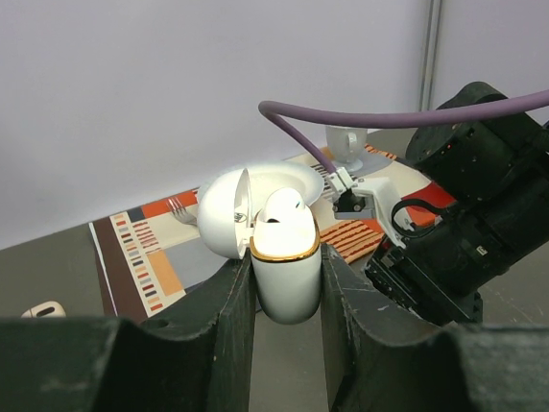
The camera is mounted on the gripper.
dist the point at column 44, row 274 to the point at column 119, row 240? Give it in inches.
Around 4.3 in.
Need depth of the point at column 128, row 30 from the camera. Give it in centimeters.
Around 59.6 cm.
